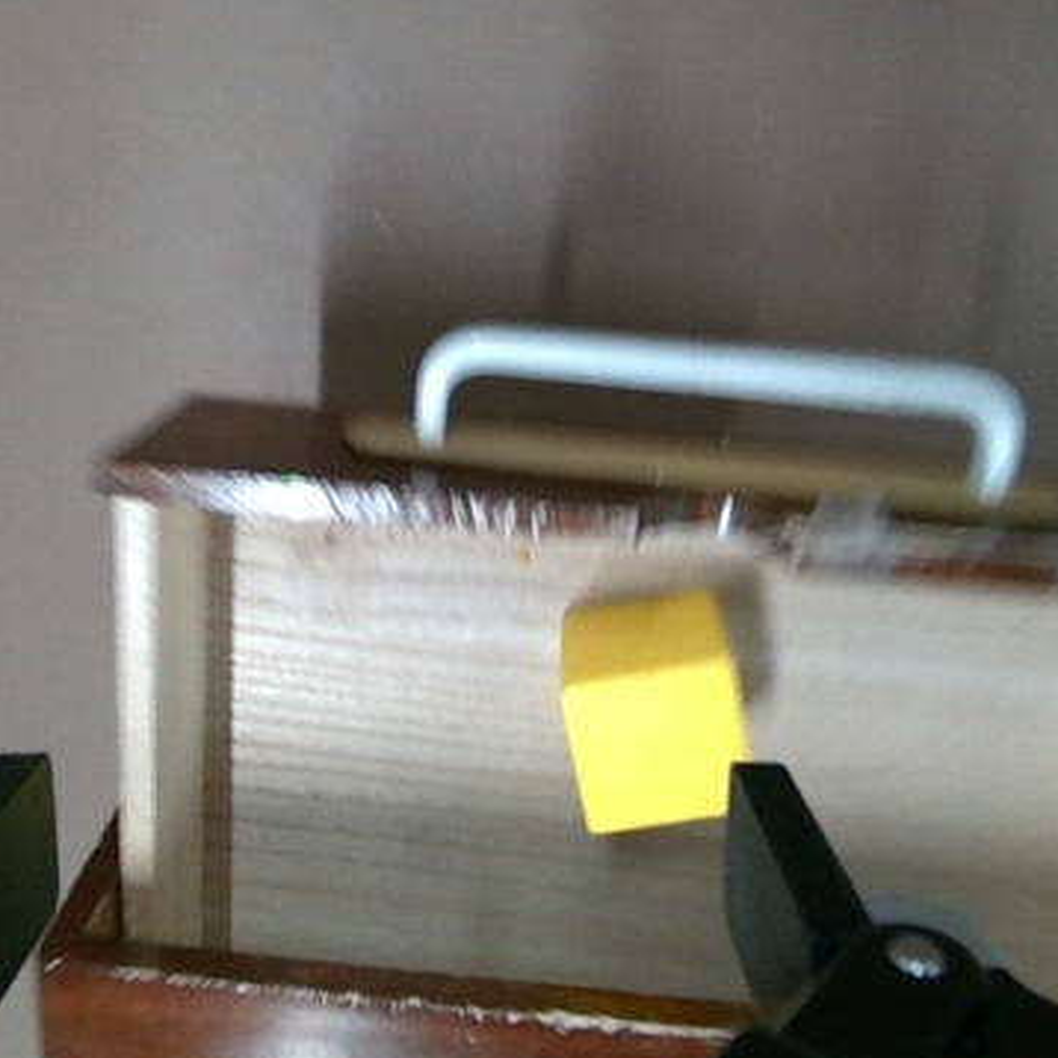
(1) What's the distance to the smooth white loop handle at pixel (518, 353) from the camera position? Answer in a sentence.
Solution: The smooth white loop handle at pixel (518, 353) sits about 321 mm away.
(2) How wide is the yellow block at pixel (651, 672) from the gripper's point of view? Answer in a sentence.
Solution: I'd put it at 52 mm.
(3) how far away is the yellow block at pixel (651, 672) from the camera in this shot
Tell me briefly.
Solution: Around 336 mm.
